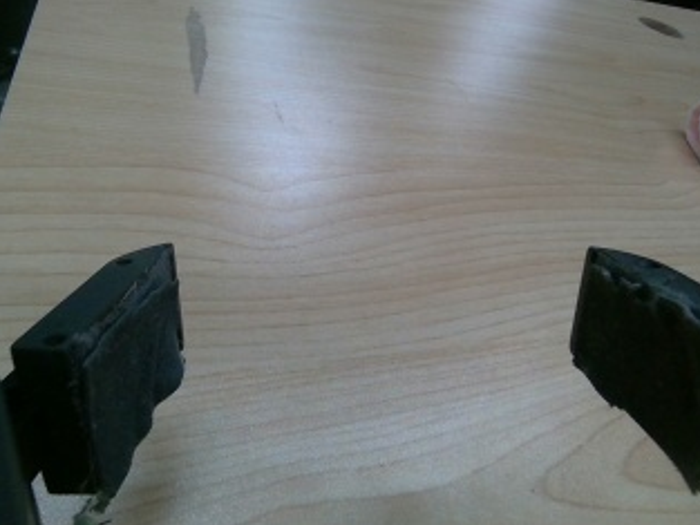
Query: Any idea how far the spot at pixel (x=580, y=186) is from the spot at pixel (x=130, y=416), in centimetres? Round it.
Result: 23 cm
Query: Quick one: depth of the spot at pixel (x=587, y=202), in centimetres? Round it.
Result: 23 cm
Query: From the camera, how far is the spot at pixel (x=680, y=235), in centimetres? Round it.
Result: 23 cm
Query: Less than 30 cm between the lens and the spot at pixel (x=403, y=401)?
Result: yep
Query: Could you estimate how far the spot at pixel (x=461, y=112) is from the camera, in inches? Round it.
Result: 10 in
